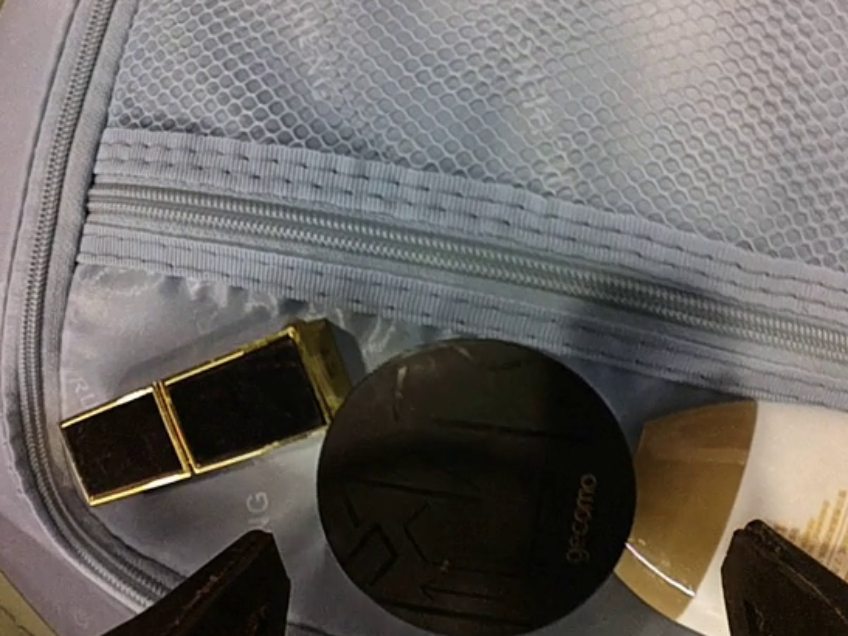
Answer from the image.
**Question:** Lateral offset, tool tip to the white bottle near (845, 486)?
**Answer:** Right 73 mm.

